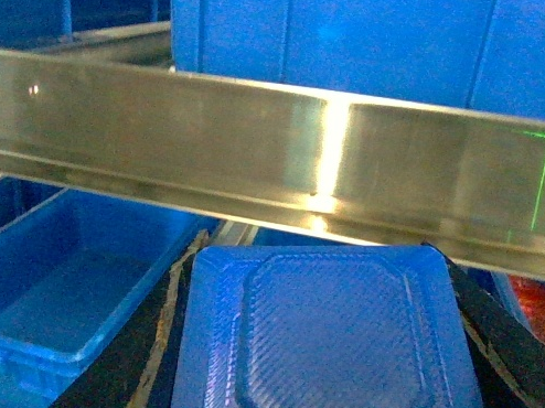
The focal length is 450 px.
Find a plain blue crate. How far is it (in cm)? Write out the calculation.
Position in the image: (297, 329)
Edge pixels: (184, 330), (461, 330)
Size in pixels = 461 − 184 = 277 px
Actual size ≈ 4.3 cm
Depth = focal length × actual size ÷ size in pixels = 450 × 4.3 ÷ 277 = 7.0 cm
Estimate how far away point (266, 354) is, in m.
0.064
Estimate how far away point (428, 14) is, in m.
0.288
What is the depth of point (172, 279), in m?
0.074
